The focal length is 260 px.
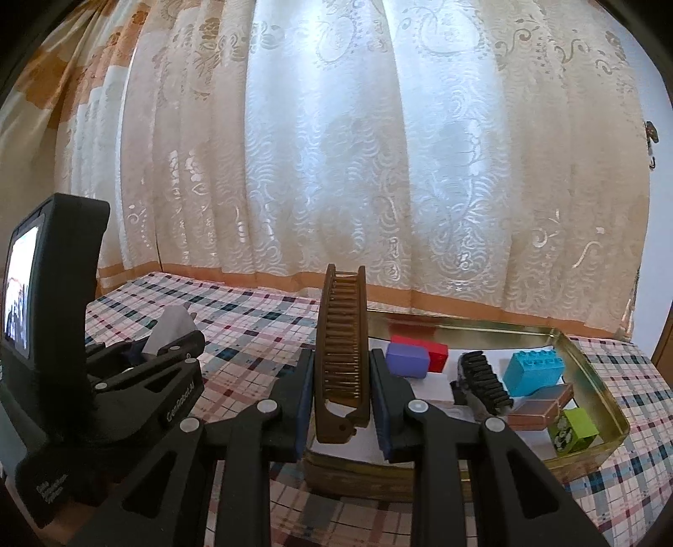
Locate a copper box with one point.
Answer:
[543,404]

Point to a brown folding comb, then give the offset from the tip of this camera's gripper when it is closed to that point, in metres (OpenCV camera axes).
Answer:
[342, 345], offset (0.000, -0.011, -0.012)

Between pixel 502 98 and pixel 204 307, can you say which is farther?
pixel 204 307

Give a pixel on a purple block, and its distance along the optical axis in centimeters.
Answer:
(407,358), 21.0 centimeters

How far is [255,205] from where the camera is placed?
39.6 centimetres

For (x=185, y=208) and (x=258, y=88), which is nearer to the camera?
(x=258, y=88)

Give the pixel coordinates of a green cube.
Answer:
(575, 429)

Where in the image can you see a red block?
(433, 351)

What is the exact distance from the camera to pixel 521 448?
0.163ft

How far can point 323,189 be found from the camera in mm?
395

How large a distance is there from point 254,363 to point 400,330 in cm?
17.5

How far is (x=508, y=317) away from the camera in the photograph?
35.6 centimetres

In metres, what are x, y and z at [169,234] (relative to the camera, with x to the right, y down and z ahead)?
(-0.393, -0.129, 0.495)

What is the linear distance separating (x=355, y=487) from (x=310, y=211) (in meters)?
0.390

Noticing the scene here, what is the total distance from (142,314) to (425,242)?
1.600 feet

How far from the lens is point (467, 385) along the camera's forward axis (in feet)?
0.649

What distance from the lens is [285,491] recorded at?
0.139 metres

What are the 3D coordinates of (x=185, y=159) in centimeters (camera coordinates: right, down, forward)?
(-31.4, -26.7, 41.0)

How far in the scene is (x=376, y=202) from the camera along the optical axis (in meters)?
0.347

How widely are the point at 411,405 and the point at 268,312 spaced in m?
0.345

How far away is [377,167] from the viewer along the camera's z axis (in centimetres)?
32.1

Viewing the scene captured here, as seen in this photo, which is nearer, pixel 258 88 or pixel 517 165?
pixel 517 165

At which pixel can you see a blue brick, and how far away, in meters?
(533, 370), 0.197 meters
